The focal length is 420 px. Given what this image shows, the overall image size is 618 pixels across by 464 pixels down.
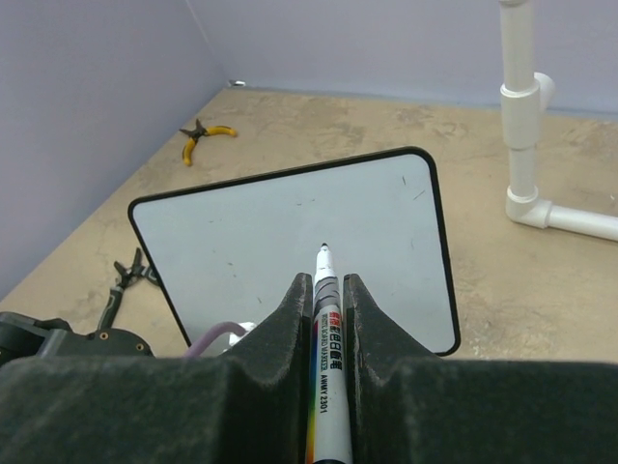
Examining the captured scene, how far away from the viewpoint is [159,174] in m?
0.844

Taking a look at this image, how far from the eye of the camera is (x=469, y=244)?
499 mm

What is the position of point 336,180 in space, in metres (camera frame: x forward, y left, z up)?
(0.350, -0.023, 0.043)

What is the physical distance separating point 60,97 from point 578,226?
33.07 inches

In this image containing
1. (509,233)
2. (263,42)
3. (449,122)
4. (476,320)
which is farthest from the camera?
(263,42)

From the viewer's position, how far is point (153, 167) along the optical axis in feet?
2.843

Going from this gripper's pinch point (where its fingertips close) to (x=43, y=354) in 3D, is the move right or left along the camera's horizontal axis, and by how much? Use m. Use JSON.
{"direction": "left", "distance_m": 0.160}

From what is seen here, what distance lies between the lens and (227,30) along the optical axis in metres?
0.915

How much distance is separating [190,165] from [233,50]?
31.3 centimetres

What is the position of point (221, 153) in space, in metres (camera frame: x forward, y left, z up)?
(0.818, 0.166, 0.151)

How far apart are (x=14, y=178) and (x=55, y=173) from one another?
0.209ft

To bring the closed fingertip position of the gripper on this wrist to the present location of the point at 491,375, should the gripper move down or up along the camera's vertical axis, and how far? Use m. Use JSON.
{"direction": "up", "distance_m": 0.016}

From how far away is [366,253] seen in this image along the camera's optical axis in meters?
0.377

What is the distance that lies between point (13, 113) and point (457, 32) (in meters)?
0.728

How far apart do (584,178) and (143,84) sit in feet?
2.672

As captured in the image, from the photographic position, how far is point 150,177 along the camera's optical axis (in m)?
0.848

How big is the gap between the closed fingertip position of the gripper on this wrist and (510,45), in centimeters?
31.2

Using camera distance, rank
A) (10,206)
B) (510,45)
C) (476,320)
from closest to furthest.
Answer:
(510,45)
(476,320)
(10,206)

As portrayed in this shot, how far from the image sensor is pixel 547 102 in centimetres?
38.7

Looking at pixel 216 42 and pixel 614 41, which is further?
pixel 216 42

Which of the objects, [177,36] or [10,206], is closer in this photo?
[10,206]

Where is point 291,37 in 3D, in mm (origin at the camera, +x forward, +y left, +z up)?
(825, 34, 380)

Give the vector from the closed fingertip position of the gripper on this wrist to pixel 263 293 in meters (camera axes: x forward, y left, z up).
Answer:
(0.273, 0.052, -0.033)

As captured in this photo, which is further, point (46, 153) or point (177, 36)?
point (177, 36)

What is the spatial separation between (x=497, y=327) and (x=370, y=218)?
0.193 meters

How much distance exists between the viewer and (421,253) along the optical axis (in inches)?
14.26

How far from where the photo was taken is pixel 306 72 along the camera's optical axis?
873 millimetres
